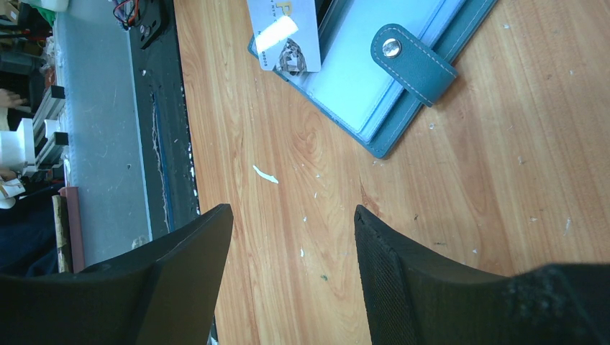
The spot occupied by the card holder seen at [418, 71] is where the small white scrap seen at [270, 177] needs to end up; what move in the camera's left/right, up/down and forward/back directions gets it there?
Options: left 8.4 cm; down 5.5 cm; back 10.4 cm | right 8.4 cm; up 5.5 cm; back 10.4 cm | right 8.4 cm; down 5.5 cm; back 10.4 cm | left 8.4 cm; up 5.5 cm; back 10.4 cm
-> right 8.4 cm; up 5.5 cm; back 10.4 cm
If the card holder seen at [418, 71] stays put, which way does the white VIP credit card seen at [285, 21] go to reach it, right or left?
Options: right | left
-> right
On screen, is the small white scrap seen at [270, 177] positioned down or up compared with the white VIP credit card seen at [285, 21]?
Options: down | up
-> down
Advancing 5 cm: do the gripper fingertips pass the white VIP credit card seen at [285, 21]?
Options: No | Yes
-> No
